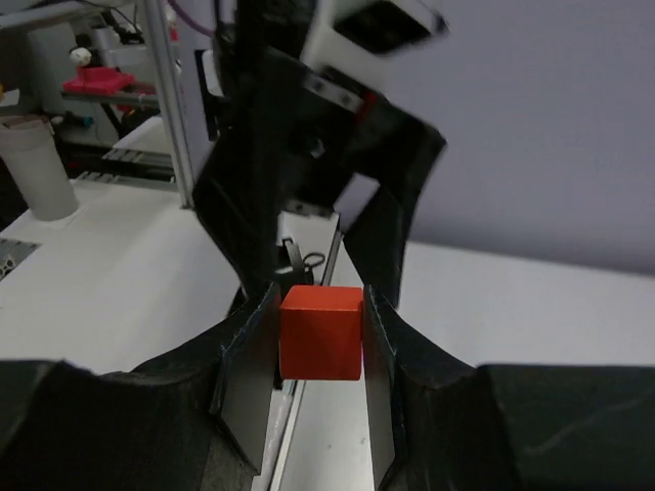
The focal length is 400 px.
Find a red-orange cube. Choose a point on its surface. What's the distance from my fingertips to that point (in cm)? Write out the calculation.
Where the fingertips would meet: pixel (320, 294), depth ≈ 14.9 cm
Red-orange cube: pixel (319, 316), depth ≈ 14.0 cm
Forward = object depth − fingertip depth = 14.0 − 14.9 = -0.9 cm
Right of the fingertips ≈ 0.0 cm
Down from the fingertips ≈ 0.7 cm
Distance = √(forward² + right² + down²) = √((-0.9)² + 0.0² + 0.7²) = 1.1 cm
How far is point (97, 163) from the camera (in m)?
0.94
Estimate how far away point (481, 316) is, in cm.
63.4
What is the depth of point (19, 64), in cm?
218.8
